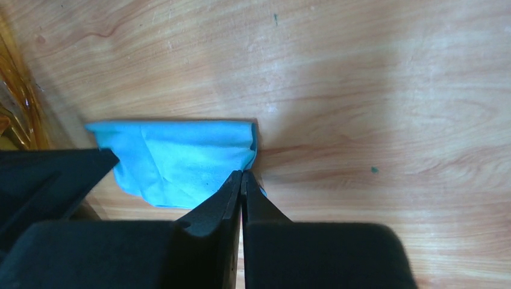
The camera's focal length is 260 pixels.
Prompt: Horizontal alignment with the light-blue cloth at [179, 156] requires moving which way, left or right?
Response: left

